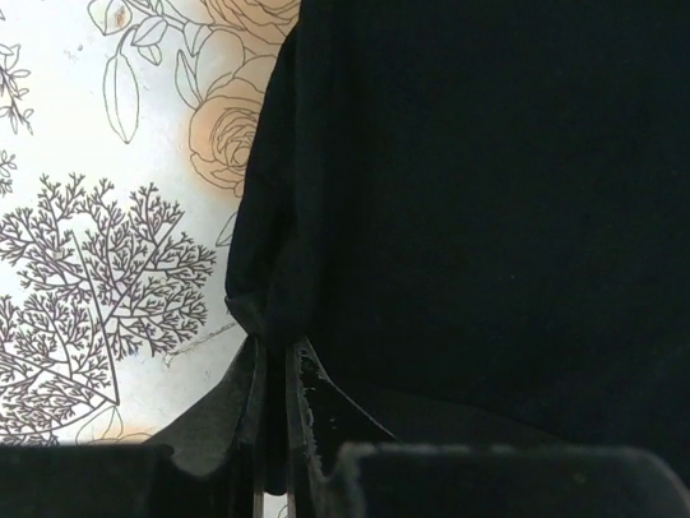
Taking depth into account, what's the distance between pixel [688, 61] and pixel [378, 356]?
112 mm or so.

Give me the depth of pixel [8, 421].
Its depth is about 140 mm.

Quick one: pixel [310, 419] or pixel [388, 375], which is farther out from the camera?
Pixel [388, 375], by depth.

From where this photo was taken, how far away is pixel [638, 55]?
Close to 153 mm.

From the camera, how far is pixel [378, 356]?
Approximately 158 mm.

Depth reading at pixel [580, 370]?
It's 171 mm away.

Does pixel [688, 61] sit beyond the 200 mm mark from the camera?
no

